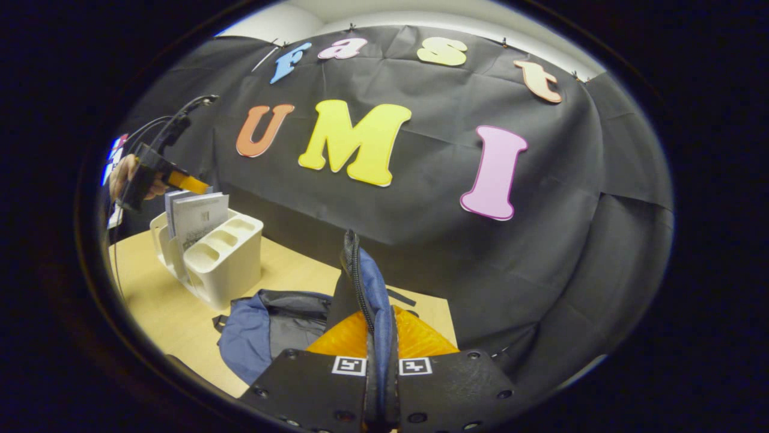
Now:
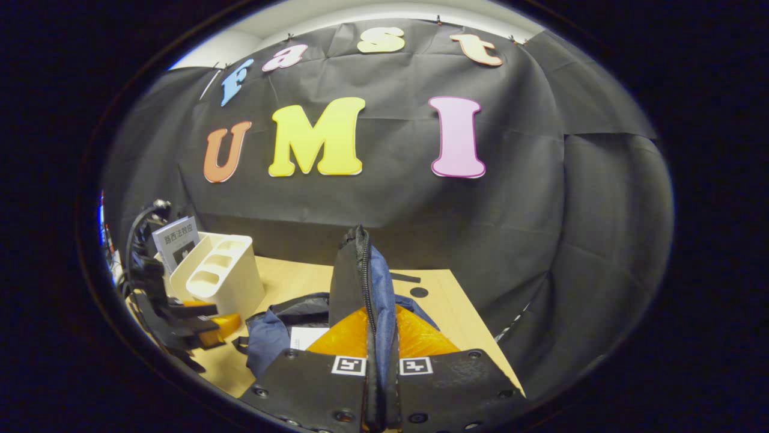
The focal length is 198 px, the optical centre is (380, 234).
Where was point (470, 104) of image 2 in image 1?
[517, 141]
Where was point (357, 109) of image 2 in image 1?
[401, 120]
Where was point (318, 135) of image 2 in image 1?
[356, 137]
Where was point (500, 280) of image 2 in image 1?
[489, 322]
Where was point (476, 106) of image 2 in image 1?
[523, 144]
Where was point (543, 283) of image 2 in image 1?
[528, 332]
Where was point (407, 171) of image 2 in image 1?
[435, 196]
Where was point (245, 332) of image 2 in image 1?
[227, 311]
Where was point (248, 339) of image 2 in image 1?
[227, 319]
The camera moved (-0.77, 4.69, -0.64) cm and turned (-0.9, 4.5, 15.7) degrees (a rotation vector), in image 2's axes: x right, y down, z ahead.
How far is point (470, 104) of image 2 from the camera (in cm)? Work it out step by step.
Same point in image 1: (517, 141)
Lens distortion: too large to triangulate
Depth ≈ 44.6 cm
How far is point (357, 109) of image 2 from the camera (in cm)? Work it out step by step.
Same point in image 1: (401, 120)
Lens distortion: too large to triangulate
Depth ≈ 52.2 cm
